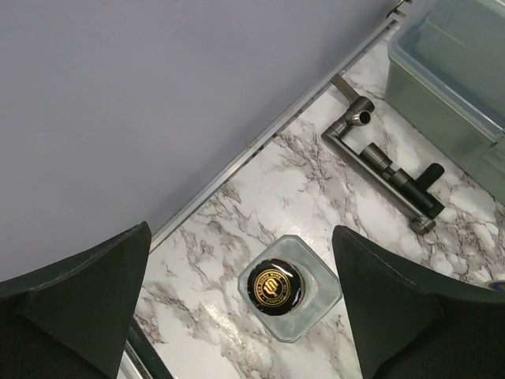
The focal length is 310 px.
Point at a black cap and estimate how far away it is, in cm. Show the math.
Pixel: (274, 282)
Endpoints: (275, 259), (275, 315)
Size in the image = 315 - 259 = 56 px
Real size ≈ 2.8 cm
Depth = focal length · real size / size in the image = 310 · 2.8 / 56 = 15.5 cm
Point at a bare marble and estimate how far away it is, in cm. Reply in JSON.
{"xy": [297, 189], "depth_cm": 45.5}
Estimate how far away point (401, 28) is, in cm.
35.1
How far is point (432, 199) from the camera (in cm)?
39.4
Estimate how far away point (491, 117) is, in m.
0.314
